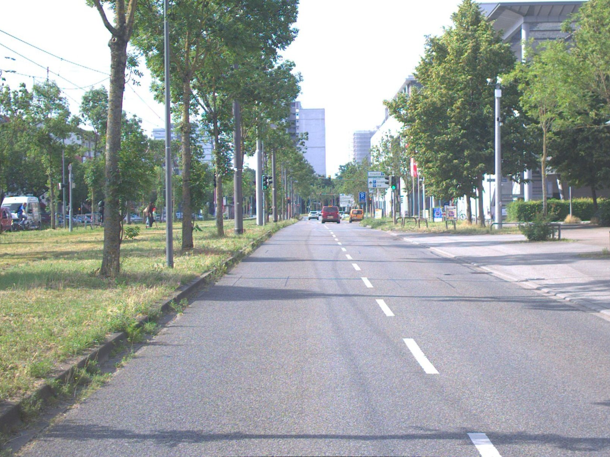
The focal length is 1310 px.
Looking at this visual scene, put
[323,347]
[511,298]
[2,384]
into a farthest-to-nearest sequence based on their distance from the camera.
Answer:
[511,298]
[323,347]
[2,384]

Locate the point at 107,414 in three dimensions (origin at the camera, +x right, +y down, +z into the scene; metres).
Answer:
(-1.41, 1.32, 9.32)

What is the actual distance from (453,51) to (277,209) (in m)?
17.0

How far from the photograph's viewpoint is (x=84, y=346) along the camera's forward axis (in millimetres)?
11772

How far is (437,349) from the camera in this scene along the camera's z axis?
13.6 meters

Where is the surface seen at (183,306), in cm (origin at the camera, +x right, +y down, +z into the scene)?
(-163, 105, 1767)

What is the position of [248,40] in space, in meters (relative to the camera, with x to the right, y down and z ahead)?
(-1.41, -4.61, 32.13)

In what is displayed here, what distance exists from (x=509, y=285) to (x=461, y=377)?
13516 millimetres

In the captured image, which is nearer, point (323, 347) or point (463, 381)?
point (463, 381)

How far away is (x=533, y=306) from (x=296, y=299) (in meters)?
3.68

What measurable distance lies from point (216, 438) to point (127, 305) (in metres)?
7.94

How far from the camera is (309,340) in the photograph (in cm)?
1444

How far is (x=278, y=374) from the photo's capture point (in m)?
11.4

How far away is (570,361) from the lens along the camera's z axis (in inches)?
501

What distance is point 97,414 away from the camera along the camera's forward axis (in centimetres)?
924

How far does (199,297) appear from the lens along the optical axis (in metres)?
20.2

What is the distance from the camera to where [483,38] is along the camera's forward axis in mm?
65172

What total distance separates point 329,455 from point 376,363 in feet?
15.1

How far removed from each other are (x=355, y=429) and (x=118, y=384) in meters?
2.75

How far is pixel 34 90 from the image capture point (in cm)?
6174

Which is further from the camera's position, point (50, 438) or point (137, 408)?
point (137, 408)

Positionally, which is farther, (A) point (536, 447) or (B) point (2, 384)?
(B) point (2, 384)

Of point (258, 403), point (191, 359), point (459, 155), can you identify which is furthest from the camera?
point (459, 155)
